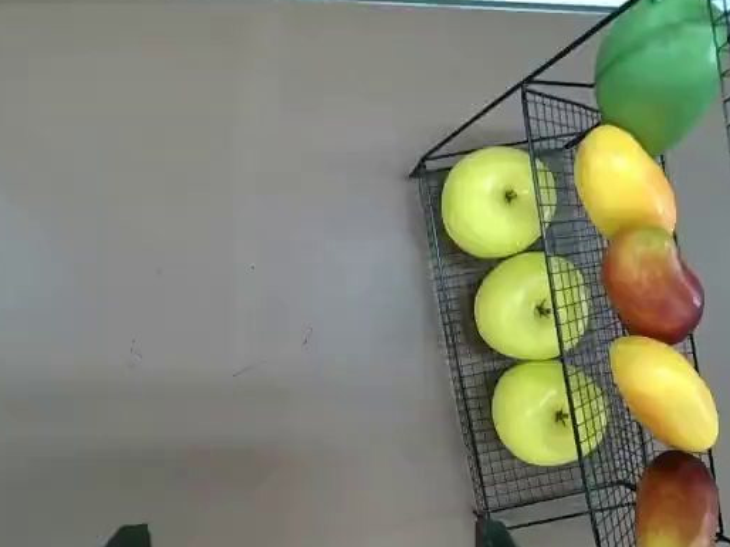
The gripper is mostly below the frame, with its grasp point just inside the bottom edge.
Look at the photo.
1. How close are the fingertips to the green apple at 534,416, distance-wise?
430 millimetres
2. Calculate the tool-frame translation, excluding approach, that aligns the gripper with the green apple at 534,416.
right by 190 millimetres; down by 72 millimetres
